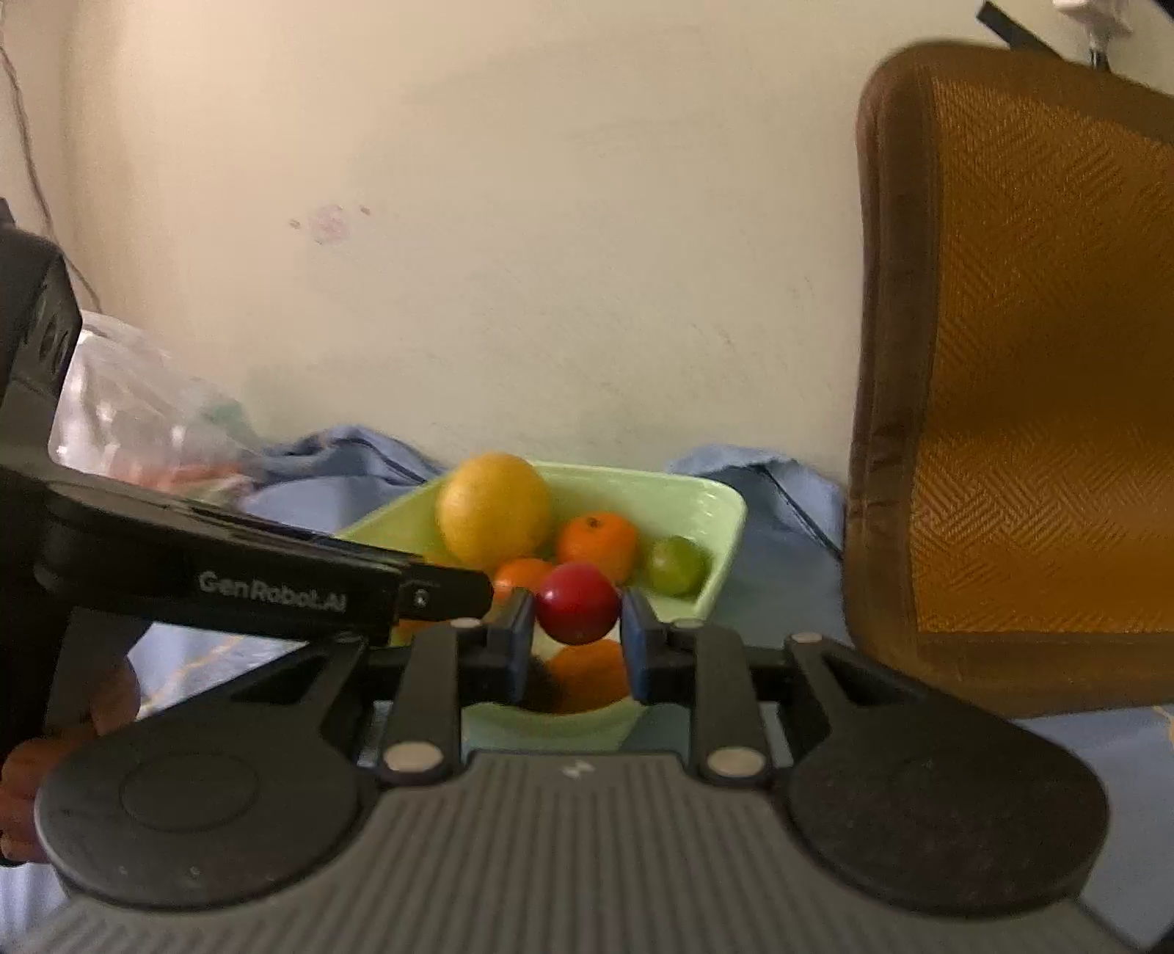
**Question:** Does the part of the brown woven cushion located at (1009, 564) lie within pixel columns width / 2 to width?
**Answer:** yes

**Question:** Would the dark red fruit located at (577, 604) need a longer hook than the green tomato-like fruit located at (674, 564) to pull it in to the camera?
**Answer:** no

